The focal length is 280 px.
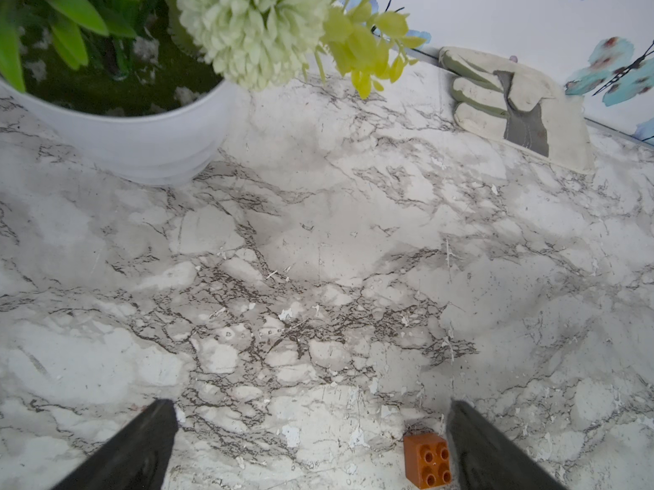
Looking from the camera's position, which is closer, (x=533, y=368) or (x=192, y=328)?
(x=192, y=328)

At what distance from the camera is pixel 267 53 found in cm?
11.6

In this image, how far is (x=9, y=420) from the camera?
0.540ft

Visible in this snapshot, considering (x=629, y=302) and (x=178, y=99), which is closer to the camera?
(x=178, y=99)

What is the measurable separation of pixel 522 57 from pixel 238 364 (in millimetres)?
519

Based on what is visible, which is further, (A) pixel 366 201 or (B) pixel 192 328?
(A) pixel 366 201

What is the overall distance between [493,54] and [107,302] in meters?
0.534

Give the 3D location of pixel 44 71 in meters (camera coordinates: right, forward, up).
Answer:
(-0.145, 0.136, 0.083)

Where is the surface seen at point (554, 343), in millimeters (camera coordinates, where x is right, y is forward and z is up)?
(266, 351, -110)

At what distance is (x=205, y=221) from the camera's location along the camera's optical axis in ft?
0.774

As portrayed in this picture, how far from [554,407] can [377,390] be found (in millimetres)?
223

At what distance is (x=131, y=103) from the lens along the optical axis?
0.498 feet

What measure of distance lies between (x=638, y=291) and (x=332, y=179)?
47.0 centimetres

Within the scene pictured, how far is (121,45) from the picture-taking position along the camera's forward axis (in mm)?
138

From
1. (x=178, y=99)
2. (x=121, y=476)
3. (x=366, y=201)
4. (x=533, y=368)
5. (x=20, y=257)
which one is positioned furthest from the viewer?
(x=533, y=368)

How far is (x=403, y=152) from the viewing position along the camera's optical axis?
0.331 metres

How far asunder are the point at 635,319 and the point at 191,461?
0.565m

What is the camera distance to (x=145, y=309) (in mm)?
205

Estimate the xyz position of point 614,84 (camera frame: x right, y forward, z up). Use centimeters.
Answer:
(42.4, 45.8, 22.3)

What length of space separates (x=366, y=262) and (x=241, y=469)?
7.60 inches

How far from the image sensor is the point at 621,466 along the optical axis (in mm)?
349

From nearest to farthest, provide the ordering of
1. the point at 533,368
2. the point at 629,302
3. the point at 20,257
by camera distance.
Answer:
the point at 20,257, the point at 533,368, the point at 629,302

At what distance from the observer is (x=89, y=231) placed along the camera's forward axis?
0.203 m
